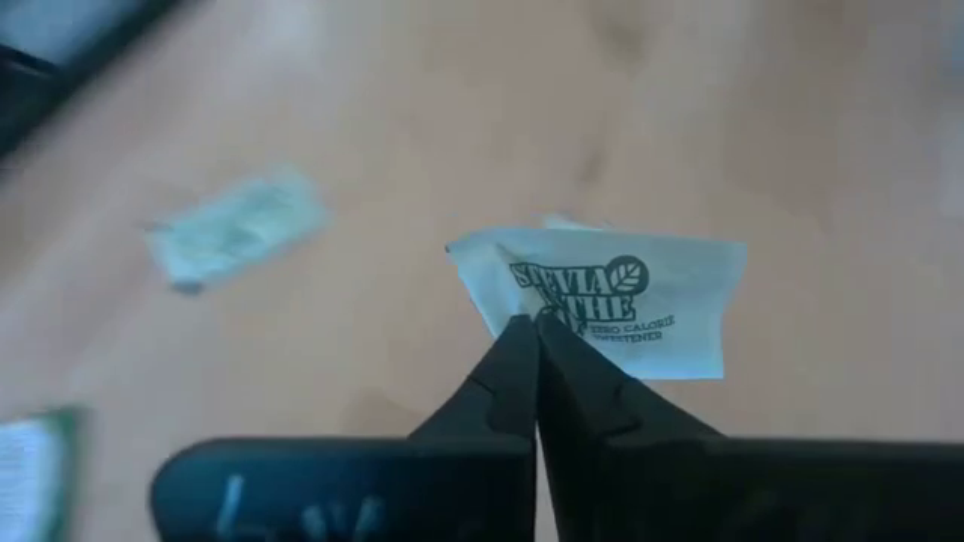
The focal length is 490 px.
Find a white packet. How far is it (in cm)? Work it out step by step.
Location: (637, 288)
Edge pixels: (469, 290), (721, 313)
Size in the image = √((721 − 469)² + (313 − 290)²) = 253 px
Real size ≈ 6.0 cm
Distance from the camera = focal length × real size / size in the image = 490 × 6.0 / 253 = 11.6 cm
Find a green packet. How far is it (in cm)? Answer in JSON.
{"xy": [41, 435], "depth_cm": 15.5}
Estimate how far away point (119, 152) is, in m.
0.21
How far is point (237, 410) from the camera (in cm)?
16.3
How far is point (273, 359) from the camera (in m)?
0.17
